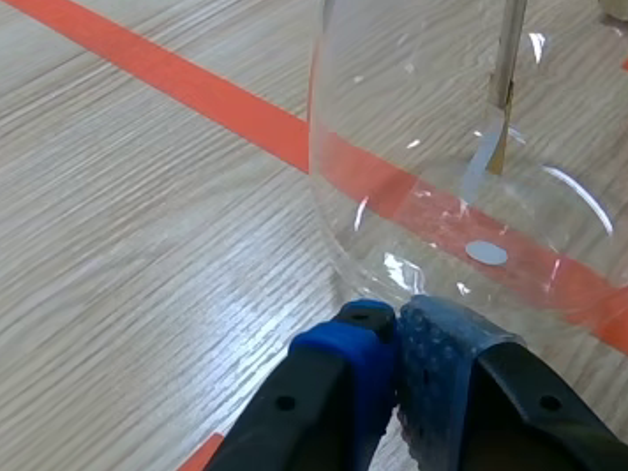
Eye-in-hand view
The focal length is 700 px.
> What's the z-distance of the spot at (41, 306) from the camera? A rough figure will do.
0.20 meters
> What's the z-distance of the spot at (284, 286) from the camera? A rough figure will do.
0.20 meters
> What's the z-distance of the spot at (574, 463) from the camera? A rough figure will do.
0.08 meters
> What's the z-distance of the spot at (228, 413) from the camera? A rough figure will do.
0.17 meters
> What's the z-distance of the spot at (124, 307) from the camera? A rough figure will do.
0.20 meters
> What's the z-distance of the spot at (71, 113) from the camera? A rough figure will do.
0.27 meters
